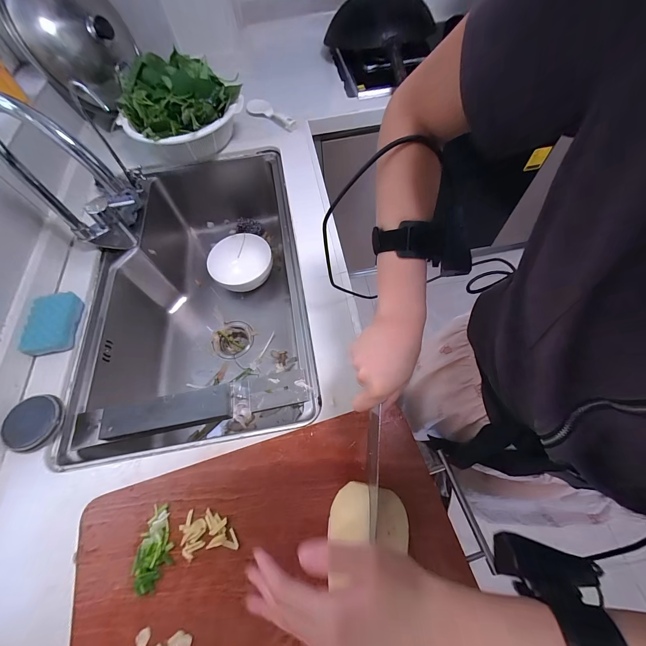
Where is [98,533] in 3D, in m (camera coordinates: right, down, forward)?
(-0.282, 0.265, 0.364)

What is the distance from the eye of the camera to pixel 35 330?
49.5 cm

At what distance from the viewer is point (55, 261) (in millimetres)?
596

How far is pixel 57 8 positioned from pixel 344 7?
0.799m

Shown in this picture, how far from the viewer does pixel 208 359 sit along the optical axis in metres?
0.760

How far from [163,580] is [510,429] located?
43.4 centimetres

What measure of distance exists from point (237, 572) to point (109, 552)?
0.164 metres

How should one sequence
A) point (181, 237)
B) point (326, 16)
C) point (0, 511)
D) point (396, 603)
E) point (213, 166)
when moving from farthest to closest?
point (326, 16) → point (181, 237) → point (213, 166) → point (0, 511) → point (396, 603)

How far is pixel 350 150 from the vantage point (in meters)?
0.840

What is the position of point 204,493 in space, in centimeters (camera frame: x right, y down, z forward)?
(-15.4, 22.2, 37.5)

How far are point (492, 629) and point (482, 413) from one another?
20.1 centimetres

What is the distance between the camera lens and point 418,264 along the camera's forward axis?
289 millimetres

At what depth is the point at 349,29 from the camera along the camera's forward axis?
0.901 m

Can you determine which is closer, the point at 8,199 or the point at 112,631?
the point at 112,631

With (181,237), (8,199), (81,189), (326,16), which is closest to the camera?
(8,199)

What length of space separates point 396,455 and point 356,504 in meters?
0.100

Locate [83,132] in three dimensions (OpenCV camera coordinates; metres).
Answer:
(-0.639, -0.508, 0.769)

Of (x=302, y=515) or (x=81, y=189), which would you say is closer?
(x=302, y=515)

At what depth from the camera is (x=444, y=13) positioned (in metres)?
1.092

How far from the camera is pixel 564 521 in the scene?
39.6 centimetres

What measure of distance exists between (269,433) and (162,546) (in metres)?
0.176

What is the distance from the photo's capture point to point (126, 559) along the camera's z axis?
35.0cm
